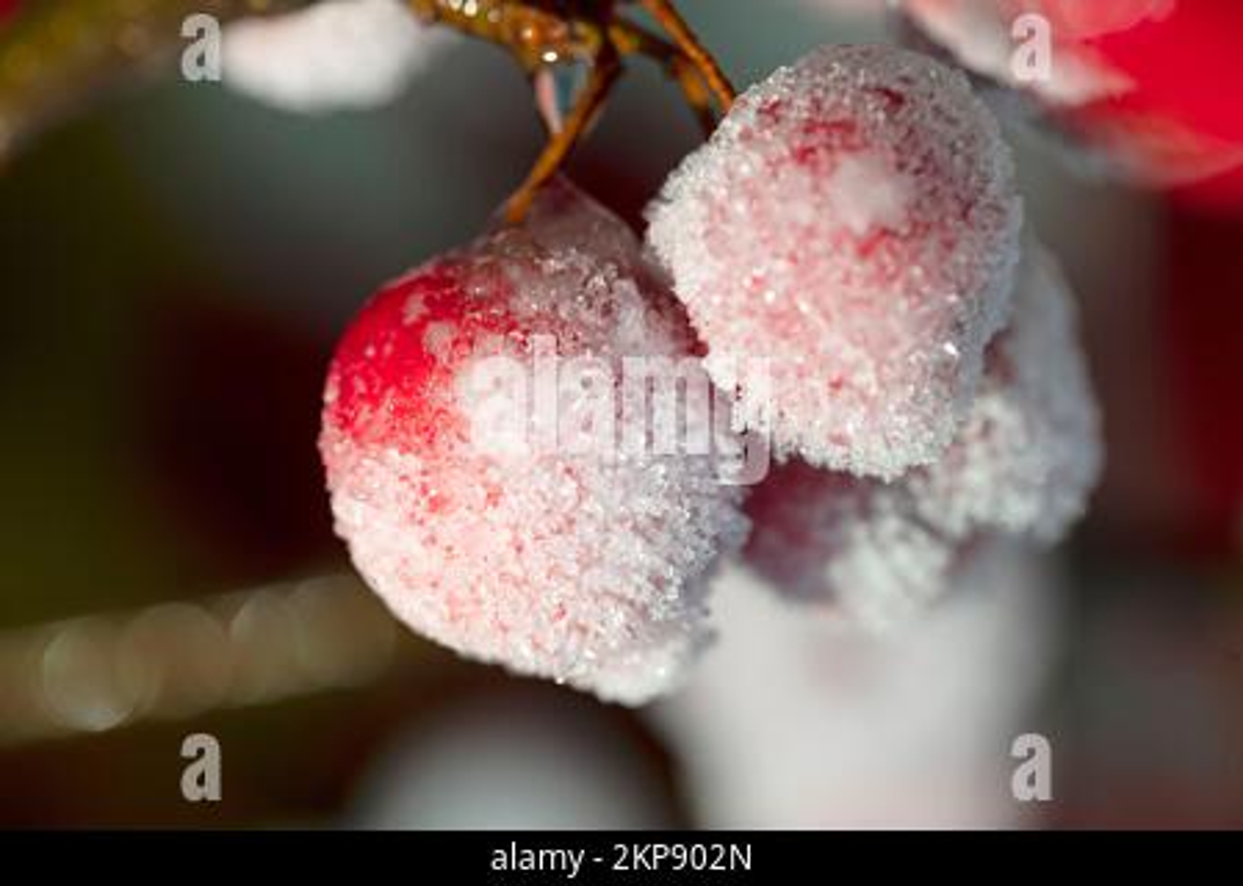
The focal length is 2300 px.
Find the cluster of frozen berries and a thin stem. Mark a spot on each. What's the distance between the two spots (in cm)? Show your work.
Cluster of frozen berries: pixel (793, 347), depth: about 6.1 cm
Thin stem: pixel (566, 134), depth: about 6.8 cm
Difference in the image plane: about 0.9 cm
Depth difference = 6.8 - 6.1 = 0.7 cm
Distance = sqrt(difference in the image plane^2 + depth difference^2) = sqrt(0.9^2 + 0.7^2) = 1.1 cm
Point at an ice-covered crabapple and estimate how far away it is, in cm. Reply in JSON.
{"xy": [527, 488], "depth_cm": 6.4}
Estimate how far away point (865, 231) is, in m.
0.06
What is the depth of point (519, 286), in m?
0.07
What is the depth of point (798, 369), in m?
0.06
